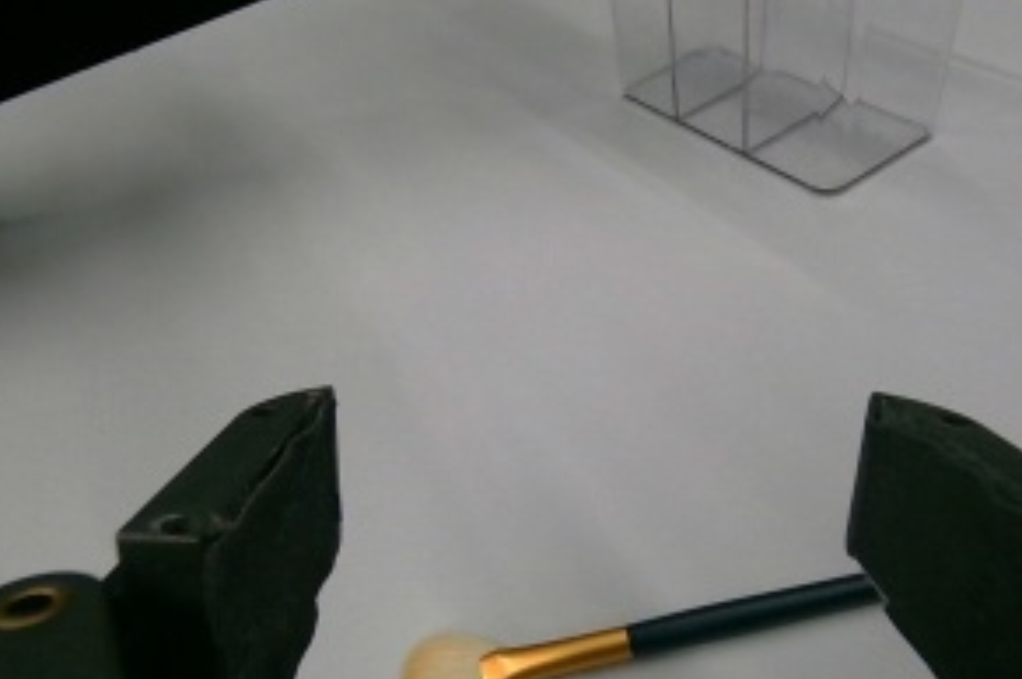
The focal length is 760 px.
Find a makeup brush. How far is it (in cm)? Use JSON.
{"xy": [467, 670], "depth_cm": 18.1}
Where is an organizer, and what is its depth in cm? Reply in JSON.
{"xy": [782, 50], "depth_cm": 25.5}
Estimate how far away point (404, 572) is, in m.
0.21
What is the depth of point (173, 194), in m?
0.38
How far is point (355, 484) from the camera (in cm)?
23.1
